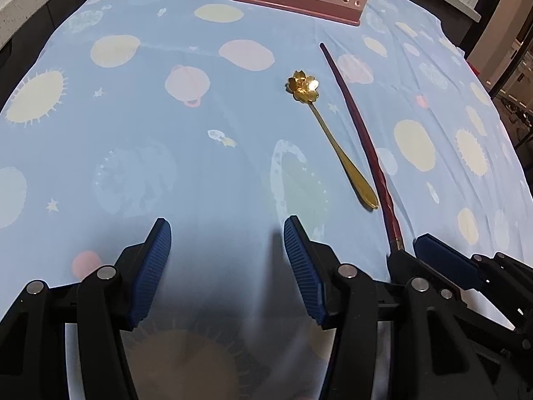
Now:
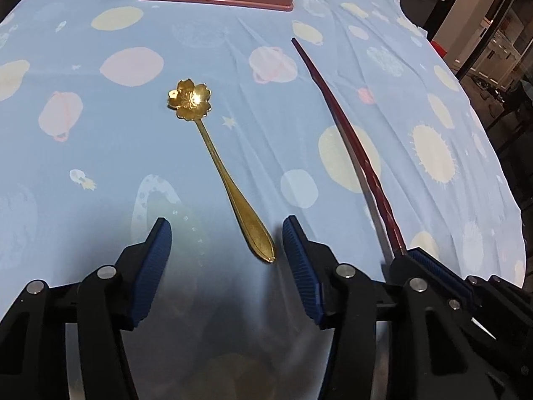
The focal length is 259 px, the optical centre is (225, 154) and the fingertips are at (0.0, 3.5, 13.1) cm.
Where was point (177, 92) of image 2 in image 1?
[294, 79]
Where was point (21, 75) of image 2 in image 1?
[133, 47]
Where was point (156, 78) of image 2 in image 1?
[271, 67]
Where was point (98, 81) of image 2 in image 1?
[220, 62]
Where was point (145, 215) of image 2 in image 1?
[280, 170]
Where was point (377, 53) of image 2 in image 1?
[427, 68]
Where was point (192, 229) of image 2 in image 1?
[318, 182]
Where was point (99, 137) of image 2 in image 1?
[231, 107]
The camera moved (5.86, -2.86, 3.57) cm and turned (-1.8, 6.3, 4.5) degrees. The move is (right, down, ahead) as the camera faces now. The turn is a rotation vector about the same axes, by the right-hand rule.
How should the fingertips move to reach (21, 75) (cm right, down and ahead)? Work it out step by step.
Match in image 1: (133, 47)
Lens distortion: too large to triangulate
Estimated depth ~ 16.3 cm
Right of the camera ~ -17.6 cm
Down from the camera ~ -6.7 cm
Offset = (right, down, depth) - fingertips = (-17.6, -6.7, 16.3) - (0.0, 3.5, 13.1) = (-17.6, -10.2, 3.2) cm
Between the fingers? no
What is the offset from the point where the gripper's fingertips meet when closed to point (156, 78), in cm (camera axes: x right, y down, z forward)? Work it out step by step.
Match in image 1: (271, 67)
Lens distortion: too large to triangulate
Estimated depth ~ 17.6 cm
Right of the camera ~ -5.0 cm
Down from the camera ~ -5.5 cm
Offset = (right, down, depth) - fingertips = (-5.0, -5.5, 17.6) - (0.0, 3.5, 13.1) = (-5.0, -9.0, 4.5) cm
Between the fingers? no
